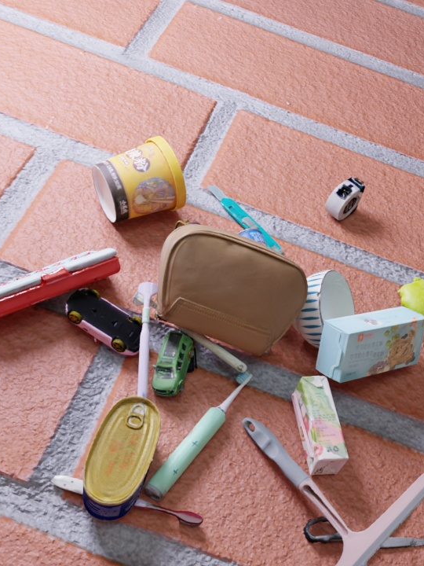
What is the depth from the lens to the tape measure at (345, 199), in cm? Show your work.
Edges: (359, 178), (332, 216)
Real size across the line of sight ≈ 8.0 cm
Size in the image = sqrt((359 - 332)^2 + (216 - 178)^2) = 47 px
Focal length ≈ 720 px
Depth = focal length * real size / size in the image = 720 * 8.0 / 47 = 122.6 cm
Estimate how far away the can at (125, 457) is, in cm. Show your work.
Edges: (141, 396), (98, 518)
Real size across the line of sight ≈ 15.5 cm
Size in the image = sqrt((141 - 98)^2 + (518 - 396)^2) = 129 px
Depth = focal length * real size / size in the image = 720 * 15.5 / 129 = 86.5 cm
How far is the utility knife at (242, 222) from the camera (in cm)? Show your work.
Edges: (208, 186), (281, 254)
Real size across the line of sight ≈ 16.4 cm
Size in the image = sqrt((281 - 208)^2 + (254 - 186)^2) = 100 px
Depth = focal length * real size / size in the image = 720 * 16.4 / 100 = 118.1 cm
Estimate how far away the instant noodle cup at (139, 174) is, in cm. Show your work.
Edges: (98, 195), (181, 167)
Real size across the line of sight ≈ 13.7 cm
Size in the image = sqrt((181 - 98)^2 + (195 - 167)^2) = 88 px
Depth = focal length * real size / size in the image = 720 * 13.7 / 88 = 112.1 cm
